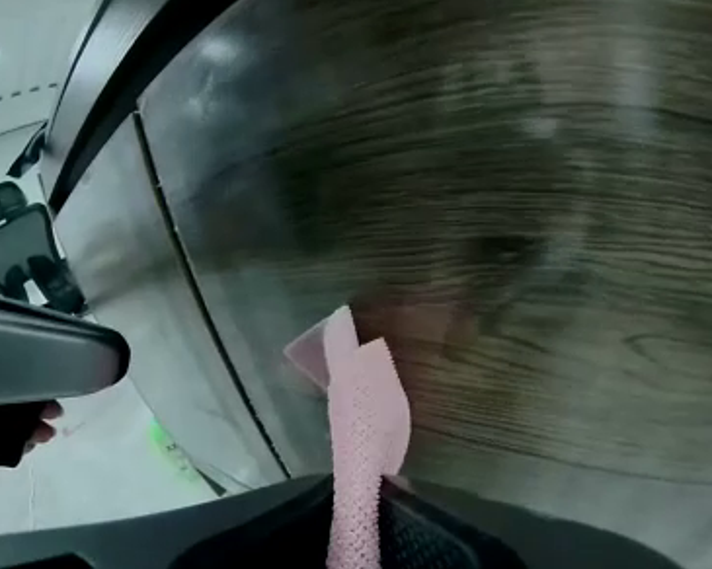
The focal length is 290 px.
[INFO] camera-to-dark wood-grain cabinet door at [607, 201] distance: 6cm
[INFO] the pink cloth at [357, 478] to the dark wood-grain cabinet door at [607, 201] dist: 11cm
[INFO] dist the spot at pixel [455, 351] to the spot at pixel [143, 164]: 20cm
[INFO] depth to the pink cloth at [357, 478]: 8cm
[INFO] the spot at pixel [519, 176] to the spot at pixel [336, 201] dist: 6cm
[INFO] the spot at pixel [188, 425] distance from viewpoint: 36cm
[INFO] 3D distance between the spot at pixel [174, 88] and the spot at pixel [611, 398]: 23cm
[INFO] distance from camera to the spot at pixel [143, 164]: 16cm
